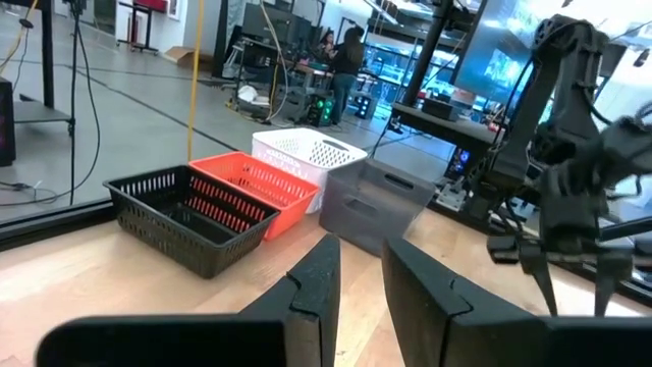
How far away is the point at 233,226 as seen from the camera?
40.9 cm

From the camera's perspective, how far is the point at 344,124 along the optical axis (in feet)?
17.77

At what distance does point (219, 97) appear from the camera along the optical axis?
5005mm

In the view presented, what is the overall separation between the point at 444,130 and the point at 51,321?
43.13 inches

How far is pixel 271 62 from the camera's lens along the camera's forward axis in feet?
14.90

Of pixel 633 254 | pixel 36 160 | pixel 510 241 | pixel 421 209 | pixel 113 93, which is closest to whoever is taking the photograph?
pixel 633 254

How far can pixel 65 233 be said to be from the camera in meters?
0.33

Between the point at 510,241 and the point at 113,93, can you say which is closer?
the point at 510,241

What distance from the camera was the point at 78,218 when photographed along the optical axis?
33.4 centimetres

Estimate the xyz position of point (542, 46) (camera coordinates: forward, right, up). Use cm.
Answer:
(56.8, 37.2, 24.5)

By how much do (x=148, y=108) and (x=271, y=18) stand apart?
1930mm

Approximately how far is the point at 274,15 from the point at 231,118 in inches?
57.45

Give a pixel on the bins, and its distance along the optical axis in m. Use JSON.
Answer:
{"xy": [275, 184], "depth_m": 0.502}

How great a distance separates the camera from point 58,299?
0.26 metres

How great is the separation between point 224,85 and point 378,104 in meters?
2.60

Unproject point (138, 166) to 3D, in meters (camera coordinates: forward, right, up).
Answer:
(2.301, -1.340, 0.143)

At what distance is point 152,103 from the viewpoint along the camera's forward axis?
148.71 inches

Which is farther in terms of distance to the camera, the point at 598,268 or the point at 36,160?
the point at 36,160
